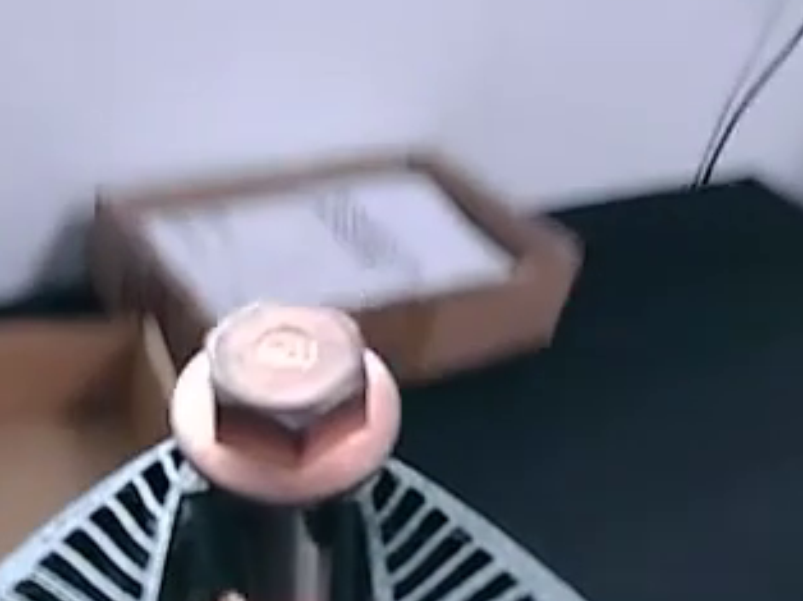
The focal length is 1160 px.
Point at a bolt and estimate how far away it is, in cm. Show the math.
Pixel: (285, 364)
Edges: (213, 383), (366, 383)
Span in the image = 366 - 213 = 153 px
True span ≈ 1.4 cm
Distance = focal length × true span / span in the image = 1160 × 1.4 / 153 = 10.6 cm
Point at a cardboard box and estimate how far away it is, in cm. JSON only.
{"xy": [461, 331], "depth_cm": 59.4}
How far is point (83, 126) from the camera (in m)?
0.56
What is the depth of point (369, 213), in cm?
65.4
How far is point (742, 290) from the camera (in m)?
0.73
